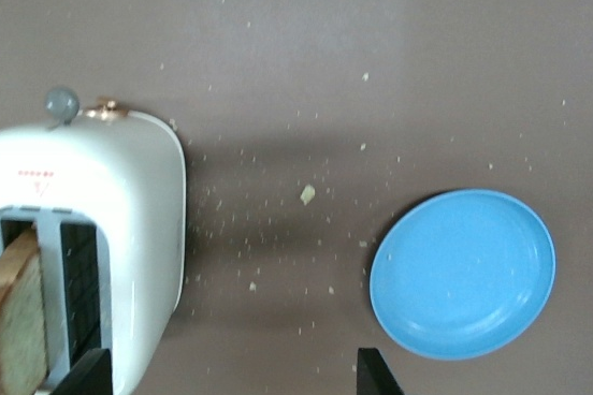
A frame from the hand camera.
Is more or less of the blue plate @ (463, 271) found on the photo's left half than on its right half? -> Less.
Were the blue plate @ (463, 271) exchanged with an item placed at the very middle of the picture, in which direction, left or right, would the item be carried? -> Right.
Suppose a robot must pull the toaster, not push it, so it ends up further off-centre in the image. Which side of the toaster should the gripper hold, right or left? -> Left.
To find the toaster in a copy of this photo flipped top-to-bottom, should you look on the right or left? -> Left.
